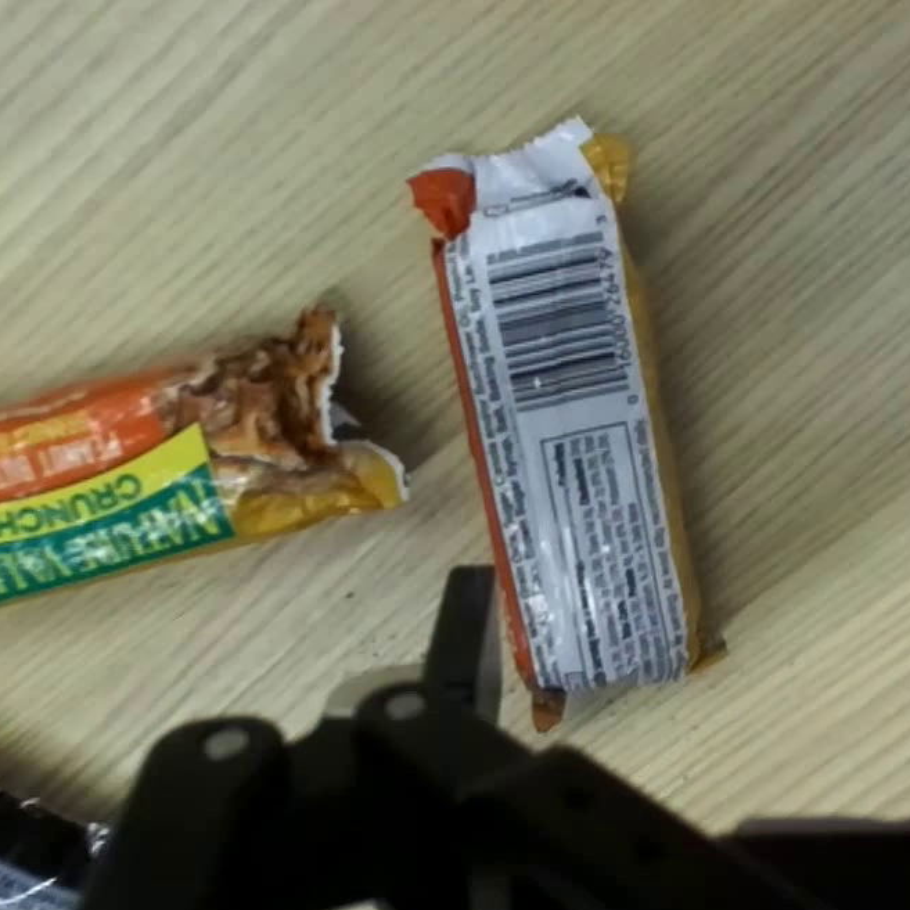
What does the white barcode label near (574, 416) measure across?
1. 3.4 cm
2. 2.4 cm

1

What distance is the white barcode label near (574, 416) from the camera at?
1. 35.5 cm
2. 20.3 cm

2

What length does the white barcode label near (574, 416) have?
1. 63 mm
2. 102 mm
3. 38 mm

2

